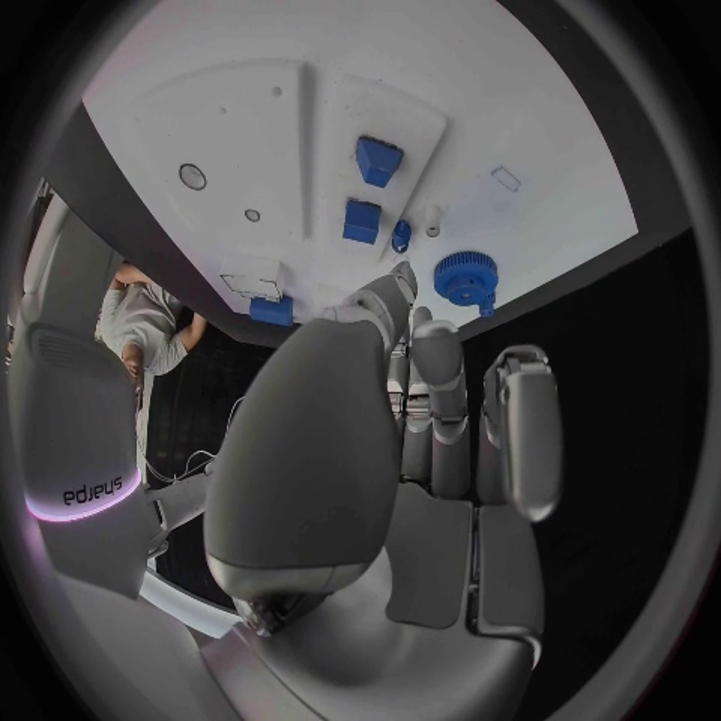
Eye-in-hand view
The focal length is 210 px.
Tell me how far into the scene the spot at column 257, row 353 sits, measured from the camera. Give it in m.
1.288 metres.
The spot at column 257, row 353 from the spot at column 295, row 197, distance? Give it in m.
1.357 metres.
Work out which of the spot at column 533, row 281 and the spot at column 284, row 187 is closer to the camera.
The spot at column 284, row 187.
